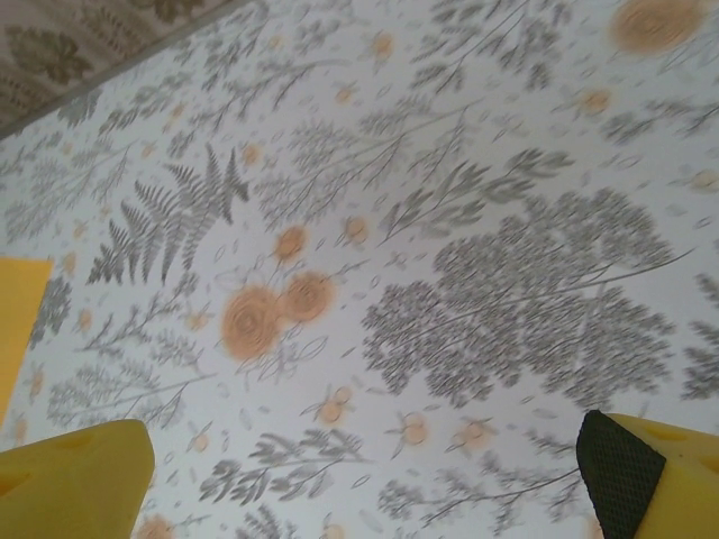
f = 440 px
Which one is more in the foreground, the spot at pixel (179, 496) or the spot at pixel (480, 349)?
the spot at pixel (480, 349)
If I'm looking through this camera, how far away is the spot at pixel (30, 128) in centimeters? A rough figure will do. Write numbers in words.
forty-four centimetres
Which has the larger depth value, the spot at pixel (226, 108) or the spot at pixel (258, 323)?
the spot at pixel (226, 108)
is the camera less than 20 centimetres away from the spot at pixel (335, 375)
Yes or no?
no
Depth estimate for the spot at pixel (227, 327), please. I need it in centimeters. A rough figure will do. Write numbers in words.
twenty-eight centimetres
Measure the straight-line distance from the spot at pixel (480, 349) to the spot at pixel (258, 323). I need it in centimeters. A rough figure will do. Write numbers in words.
thirteen centimetres
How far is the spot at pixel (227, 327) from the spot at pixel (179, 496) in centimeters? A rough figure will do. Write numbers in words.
ten centimetres
